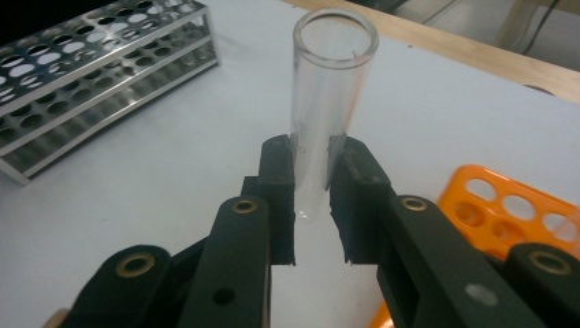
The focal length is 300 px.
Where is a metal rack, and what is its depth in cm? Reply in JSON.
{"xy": [95, 64], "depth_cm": 26.8}
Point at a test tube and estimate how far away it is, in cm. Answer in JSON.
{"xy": [335, 33], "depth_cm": 6.9}
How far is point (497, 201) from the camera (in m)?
0.18
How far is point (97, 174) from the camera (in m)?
0.28
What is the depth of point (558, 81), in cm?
35.5
